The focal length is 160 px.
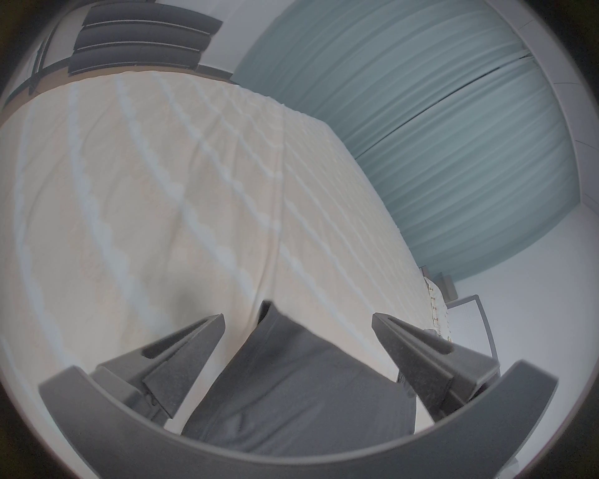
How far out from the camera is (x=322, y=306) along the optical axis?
21.1cm

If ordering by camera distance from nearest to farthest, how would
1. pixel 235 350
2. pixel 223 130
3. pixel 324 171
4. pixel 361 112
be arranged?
pixel 235 350
pixel 223 130
pixel 324 171
pixel 361 112

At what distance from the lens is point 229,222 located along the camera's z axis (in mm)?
166

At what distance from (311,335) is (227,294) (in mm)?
96

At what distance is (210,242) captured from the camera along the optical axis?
5.61 inches

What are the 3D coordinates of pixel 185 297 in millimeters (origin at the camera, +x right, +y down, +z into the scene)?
(-90, 46, 108)

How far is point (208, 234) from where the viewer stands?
144 mm

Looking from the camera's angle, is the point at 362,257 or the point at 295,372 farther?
the point at 362,257

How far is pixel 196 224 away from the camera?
0.138 metres

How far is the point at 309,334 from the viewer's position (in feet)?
0.509

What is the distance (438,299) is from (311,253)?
4.624 ft

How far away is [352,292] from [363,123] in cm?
137.9

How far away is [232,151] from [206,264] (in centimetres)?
17.7

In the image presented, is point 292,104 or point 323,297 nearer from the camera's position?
point 323,297

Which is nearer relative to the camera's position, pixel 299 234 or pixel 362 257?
pixel 299 234

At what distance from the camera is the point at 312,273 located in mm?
226

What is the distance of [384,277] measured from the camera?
433 millimetres

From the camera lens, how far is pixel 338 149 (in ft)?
2.596

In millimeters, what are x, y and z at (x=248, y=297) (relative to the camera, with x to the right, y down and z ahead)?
(-48, 56, 145)

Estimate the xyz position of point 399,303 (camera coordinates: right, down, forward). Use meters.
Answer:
(0.322, 0.205, 0.446)

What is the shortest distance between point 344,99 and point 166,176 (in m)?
1.516

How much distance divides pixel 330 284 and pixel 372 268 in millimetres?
204

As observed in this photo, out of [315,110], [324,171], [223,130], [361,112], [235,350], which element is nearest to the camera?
[235,350]
